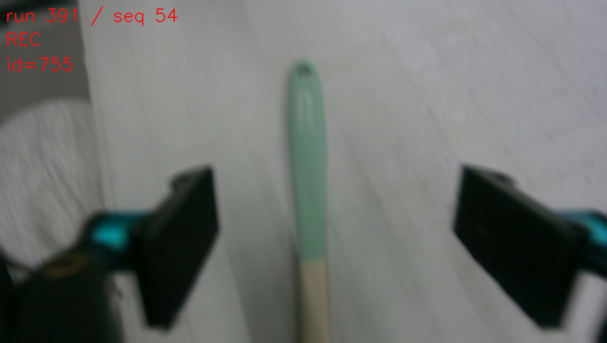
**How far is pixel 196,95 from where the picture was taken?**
17.0cm

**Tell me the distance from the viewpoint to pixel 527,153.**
15.1cm

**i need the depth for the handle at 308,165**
15.3cm

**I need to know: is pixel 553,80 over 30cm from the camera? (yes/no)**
no

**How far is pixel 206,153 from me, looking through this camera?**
15.7cm

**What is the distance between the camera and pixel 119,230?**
7.0cm

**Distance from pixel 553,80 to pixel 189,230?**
19.5cm

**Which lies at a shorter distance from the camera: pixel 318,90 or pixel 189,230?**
pixel 189,230

